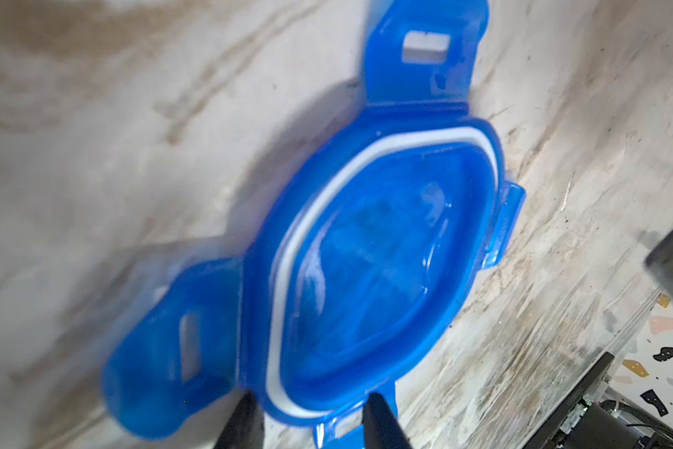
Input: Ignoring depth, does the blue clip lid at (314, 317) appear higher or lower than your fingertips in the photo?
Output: higher
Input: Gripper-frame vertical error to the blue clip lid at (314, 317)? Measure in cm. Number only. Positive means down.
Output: -2.3
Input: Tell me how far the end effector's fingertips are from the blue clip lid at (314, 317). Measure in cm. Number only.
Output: 2.4
